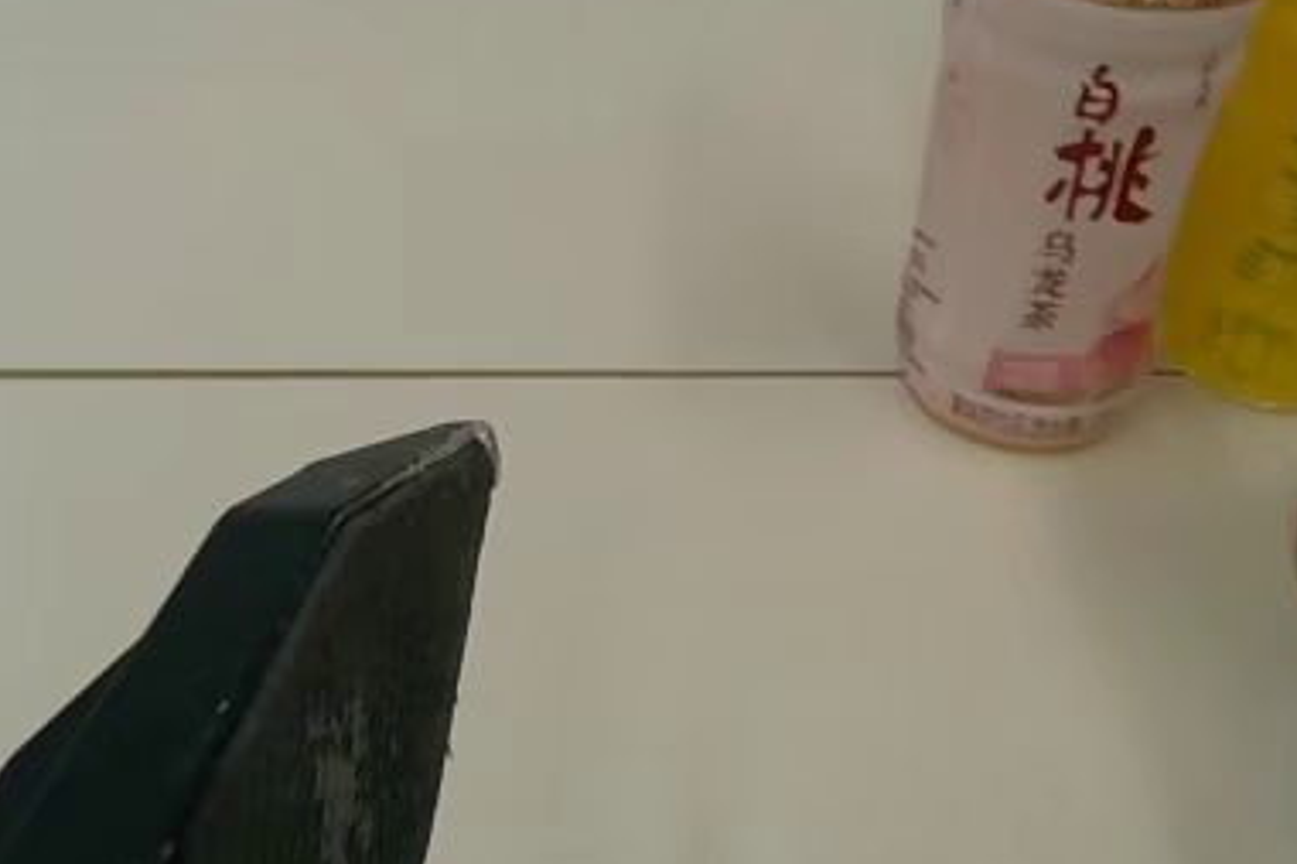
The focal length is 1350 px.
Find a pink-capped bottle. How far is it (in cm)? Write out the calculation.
Position in the image: (1076, 110)
Edge pixels: (944, 42), (1218, 97)
Span in pixels = sqrt((1218 - 944)^2 + (97 - 42)^2) = 279 px
Physical span: about 5.5 cm
Distance = focal length * physical span / span in pixels = 1350 * 5.5 / 279 = 26.6 cm
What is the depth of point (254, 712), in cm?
6.2
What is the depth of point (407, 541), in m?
0.084
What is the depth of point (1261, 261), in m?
0.310
